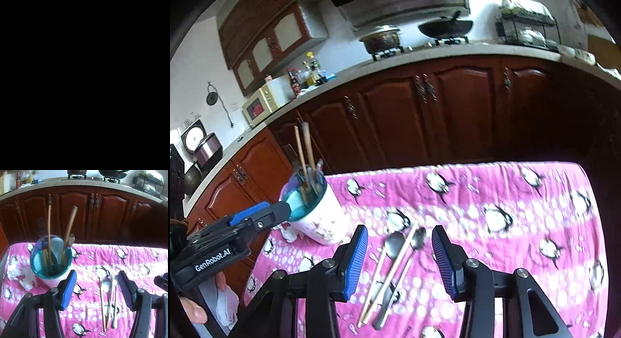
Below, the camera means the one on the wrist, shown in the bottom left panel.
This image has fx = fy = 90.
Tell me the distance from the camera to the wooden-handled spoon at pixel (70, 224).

approximately 21 cm

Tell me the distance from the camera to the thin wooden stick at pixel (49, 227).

approximately 24 cm

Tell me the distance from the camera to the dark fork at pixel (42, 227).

approximately 24 cm

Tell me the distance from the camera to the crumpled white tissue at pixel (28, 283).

approximately 27 cm

